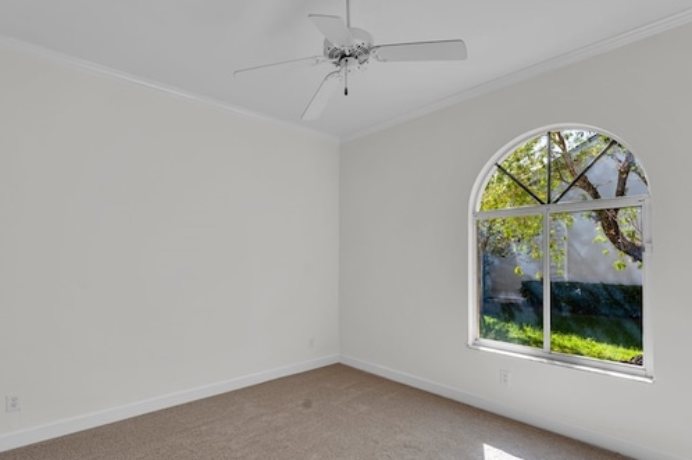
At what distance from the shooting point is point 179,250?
343 centimetres

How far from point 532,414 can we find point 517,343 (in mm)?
543

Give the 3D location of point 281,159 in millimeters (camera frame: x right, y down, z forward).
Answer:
(-688, -744, 4257)

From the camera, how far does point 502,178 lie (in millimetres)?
3498

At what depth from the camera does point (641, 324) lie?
269 cm

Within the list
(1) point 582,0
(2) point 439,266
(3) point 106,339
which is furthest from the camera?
(2) point 439,266

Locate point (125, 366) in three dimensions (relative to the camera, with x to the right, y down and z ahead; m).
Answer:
(-1.74, 1.08, 3.09)

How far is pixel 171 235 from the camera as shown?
3383mm

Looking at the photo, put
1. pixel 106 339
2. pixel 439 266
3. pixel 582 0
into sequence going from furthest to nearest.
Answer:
pixel 439 266, pixel 106 339, pixel 582 0

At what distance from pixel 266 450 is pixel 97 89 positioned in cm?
291

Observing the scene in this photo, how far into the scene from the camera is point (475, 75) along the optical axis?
327cm

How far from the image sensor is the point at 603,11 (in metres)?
2.46

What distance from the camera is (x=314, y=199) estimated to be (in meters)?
4.57

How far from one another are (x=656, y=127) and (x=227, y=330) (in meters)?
3.65

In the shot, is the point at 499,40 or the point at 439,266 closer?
the point at 499,40

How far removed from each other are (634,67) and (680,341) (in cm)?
176

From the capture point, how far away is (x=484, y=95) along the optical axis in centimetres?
349

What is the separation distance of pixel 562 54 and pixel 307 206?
2.70 metres

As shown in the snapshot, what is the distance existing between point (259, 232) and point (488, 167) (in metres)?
2.24

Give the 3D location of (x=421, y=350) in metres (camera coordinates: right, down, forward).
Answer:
(0.73, 1.18, 3.85)

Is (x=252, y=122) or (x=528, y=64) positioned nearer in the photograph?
(x=528, y=64)

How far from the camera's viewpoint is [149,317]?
322 cm

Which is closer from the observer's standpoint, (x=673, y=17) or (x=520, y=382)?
(x=673, y=17)
